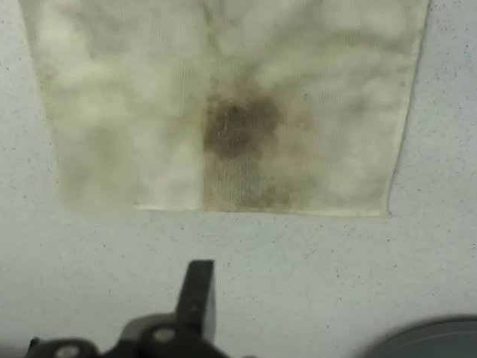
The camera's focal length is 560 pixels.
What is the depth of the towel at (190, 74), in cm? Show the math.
Physical size: about 29.5 cm
Edges: (35, 74), (415, 74)
Apparent size = 415 - 35 = 380 px
Distance = focal length * physical size / apparent size = 560 * 29.5 / 380 = 43.5 cm
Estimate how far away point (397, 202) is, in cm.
49.2
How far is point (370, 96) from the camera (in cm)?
42.7
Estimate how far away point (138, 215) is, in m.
0.524
